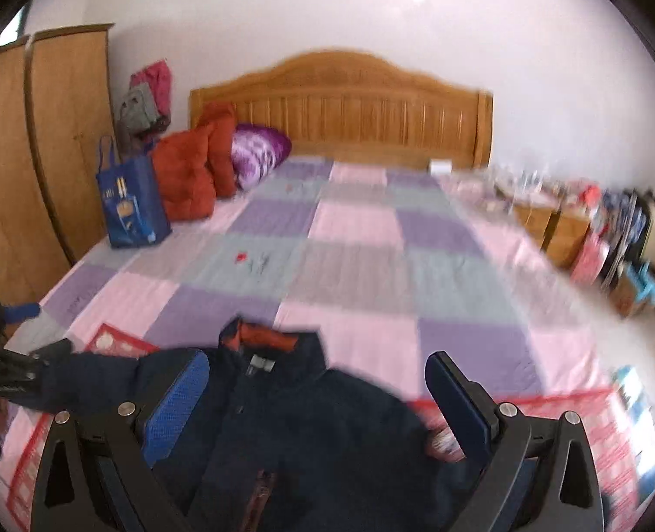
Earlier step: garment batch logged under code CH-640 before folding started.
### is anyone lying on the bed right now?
No, nobody is lying on the bed.

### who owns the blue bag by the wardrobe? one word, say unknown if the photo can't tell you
Unknown

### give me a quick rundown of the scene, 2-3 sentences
A bedroom with a wooden-headboard bed under a pink, purple and grey patchwork cover, with a dark long-sleeved garment laid out near the gripper jaws. Orange and purple cushions and a blue bag sit on the left side near a wooden wardrobe. The right side of the room is cluttered with assorted items.

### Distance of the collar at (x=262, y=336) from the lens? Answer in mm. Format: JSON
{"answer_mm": 491}

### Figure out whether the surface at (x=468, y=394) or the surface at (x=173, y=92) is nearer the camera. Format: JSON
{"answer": "surface at (x=468, y=394)"}

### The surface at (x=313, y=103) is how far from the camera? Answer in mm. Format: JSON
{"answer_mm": 1404}

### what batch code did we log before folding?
CH-640

